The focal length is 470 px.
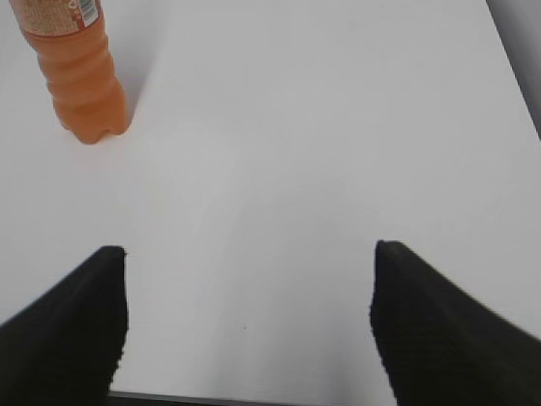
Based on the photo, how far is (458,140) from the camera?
450 millimetres

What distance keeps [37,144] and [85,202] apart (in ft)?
0.261

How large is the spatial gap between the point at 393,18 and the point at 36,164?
1.374 ft

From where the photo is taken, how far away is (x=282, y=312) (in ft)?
1.118

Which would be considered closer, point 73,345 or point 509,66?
point 73,345

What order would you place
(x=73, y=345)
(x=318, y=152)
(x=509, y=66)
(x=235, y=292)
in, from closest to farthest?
(x=73, y=345), (x=235, y=292), (x=318, y=152), (x=509, y=66)

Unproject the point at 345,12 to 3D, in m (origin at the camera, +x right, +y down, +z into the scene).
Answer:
(0.089, -0.226, 0.559)

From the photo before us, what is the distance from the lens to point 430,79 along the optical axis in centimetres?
49.8

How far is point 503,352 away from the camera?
7.6cm

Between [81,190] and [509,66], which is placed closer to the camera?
[81,190]

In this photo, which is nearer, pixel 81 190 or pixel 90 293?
pixel 90 293

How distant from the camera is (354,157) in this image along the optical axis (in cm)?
42.9

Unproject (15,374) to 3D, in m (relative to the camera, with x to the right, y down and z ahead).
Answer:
(-0.036, 0.024, 0.069)

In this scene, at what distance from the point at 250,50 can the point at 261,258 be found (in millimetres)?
251

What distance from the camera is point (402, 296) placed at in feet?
0.337

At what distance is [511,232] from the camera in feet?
1.295

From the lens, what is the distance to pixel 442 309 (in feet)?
0.290

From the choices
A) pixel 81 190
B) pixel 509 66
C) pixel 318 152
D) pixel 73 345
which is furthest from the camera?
pixel 509 66

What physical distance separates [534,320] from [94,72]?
0.373 metres

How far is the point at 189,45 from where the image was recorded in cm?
50.4

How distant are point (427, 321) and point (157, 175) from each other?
33.8 centimetres

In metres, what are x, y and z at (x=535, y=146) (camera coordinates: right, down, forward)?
(0.247, -0.053, 0.452)

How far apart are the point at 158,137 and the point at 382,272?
347 millimetres
